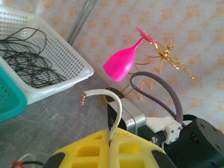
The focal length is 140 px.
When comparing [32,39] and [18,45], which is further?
[32,39]

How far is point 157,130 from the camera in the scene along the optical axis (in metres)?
0.12

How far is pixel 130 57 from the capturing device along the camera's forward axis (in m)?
0.43

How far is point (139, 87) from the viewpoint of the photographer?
0.69 metres

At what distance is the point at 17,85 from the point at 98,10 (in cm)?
57.7

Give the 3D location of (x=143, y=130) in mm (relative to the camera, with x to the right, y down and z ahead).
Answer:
(30, 41, 122)

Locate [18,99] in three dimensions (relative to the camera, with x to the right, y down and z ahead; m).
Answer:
(-0.173, 0.029, 0.258)

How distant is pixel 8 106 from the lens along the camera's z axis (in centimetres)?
26.7

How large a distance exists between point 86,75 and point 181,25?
439mm

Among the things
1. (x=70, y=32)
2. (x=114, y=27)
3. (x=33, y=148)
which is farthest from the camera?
(x=70, y=32)

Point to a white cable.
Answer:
(117, 105)

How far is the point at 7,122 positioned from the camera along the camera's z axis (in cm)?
31.3

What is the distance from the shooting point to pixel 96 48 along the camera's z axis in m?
0.76

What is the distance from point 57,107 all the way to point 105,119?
183mm

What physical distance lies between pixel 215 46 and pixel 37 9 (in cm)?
70.7

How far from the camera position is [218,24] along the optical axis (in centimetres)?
50.5

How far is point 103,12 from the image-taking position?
68.9 cm

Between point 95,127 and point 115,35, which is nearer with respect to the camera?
point 95,127
